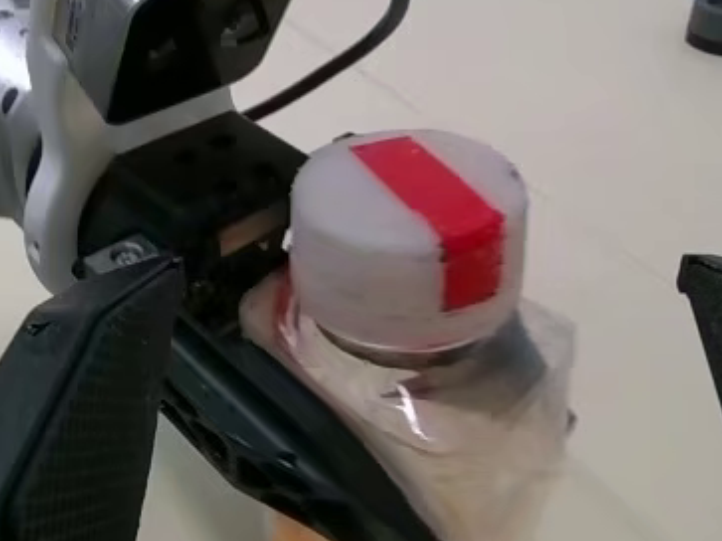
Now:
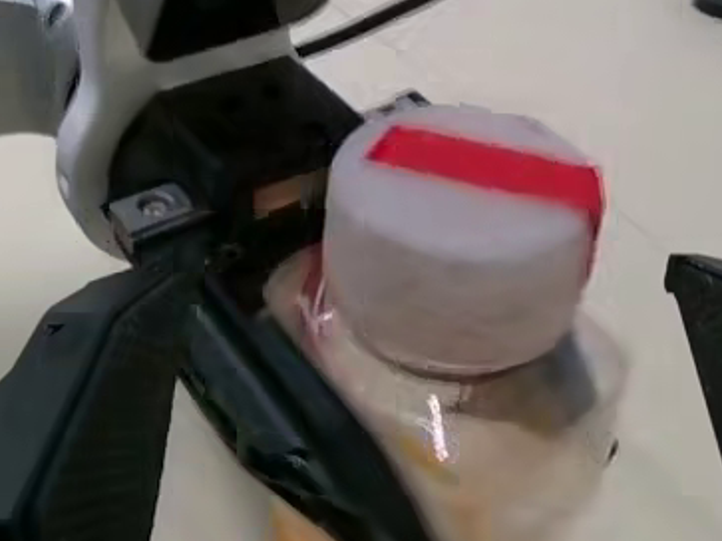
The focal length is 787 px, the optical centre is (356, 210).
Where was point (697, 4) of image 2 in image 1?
[689, 40]
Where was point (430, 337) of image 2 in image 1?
moved
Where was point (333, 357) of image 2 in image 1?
moved
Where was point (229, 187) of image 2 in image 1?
moved
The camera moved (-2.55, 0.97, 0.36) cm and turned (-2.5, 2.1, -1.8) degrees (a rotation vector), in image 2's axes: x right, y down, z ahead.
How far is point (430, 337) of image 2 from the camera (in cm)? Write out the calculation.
Match in image 1: it moved, so can't triangulate
Depth ≈ 10.6 cm
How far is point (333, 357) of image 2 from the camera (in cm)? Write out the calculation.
Match in image 1: it moved, so can't triangulate
Depth ≈ 11.8 cm
